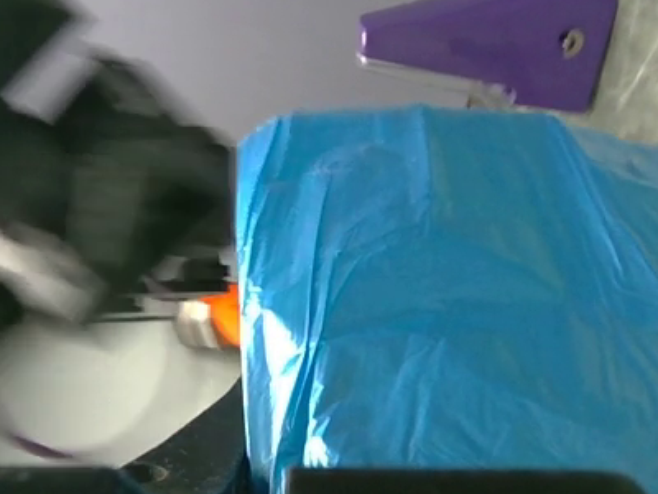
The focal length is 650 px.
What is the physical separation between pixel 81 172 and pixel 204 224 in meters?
0.064

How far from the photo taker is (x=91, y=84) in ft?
0.961

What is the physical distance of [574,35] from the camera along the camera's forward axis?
0.533 meters

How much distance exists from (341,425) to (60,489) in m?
0.062

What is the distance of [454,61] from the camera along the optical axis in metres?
0.551

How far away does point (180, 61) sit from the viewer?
83.0 centimetres

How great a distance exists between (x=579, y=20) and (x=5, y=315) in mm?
475

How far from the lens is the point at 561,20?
531 millimetres

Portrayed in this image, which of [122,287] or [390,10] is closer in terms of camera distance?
[122,287]

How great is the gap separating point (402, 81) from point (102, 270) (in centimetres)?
68.1

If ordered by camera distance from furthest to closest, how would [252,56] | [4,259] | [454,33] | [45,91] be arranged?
[252,56] → [454,33] → [4,259] → [45,91]

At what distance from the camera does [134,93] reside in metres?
0.291

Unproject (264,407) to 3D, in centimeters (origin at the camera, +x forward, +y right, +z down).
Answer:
(9.6, -1.0, 2.4)

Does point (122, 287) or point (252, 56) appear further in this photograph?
point (252, 56)

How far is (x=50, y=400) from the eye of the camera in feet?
8.774

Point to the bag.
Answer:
(517, 321)

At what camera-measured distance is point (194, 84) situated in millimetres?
854

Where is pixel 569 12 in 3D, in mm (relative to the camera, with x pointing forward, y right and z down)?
(528, 194, -188)
